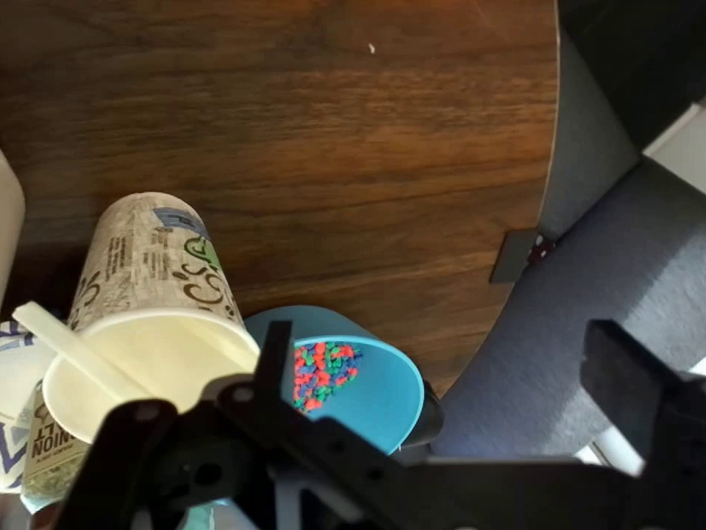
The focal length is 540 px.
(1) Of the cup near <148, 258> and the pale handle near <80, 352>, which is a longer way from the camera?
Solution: The cup.
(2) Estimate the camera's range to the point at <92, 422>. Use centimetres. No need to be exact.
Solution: 23 cm.
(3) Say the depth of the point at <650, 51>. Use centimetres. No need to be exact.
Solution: 149 cm.
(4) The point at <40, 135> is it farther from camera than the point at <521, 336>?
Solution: No.
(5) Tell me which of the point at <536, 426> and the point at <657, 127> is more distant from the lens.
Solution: The point at <657, 127>.
